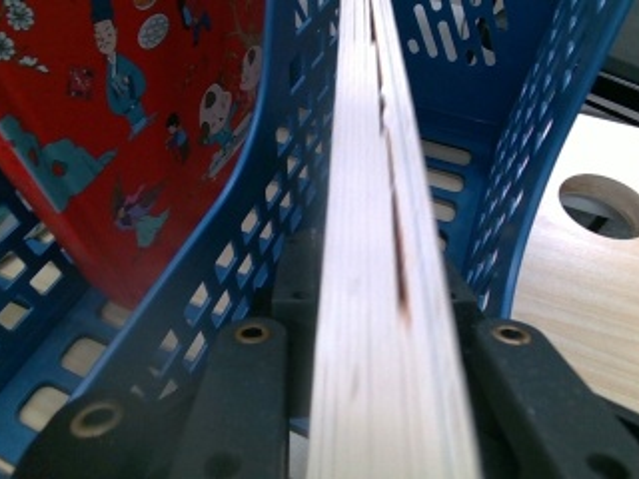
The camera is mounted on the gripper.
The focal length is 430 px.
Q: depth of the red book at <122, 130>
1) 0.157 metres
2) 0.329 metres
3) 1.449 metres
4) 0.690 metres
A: 1
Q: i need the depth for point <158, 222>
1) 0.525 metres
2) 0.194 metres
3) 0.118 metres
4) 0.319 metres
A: 2
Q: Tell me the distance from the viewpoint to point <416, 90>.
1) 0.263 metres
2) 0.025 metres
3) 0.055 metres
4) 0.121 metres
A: 1
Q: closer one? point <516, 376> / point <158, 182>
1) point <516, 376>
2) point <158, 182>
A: 1
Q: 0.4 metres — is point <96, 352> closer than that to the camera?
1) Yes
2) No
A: 1
